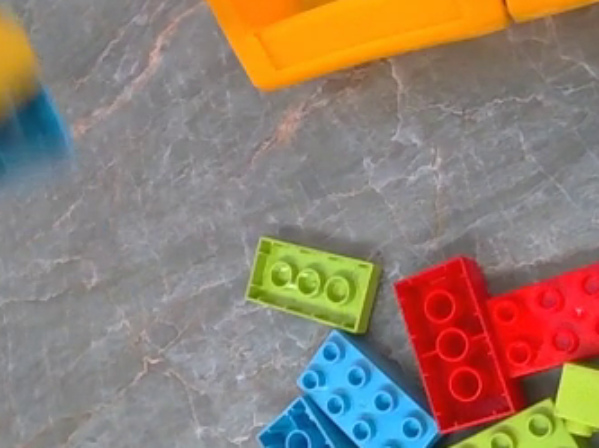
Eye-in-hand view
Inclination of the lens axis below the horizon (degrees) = 56
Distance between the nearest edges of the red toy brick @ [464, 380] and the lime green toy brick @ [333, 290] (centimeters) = 1.6
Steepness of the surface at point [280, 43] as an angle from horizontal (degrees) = 46
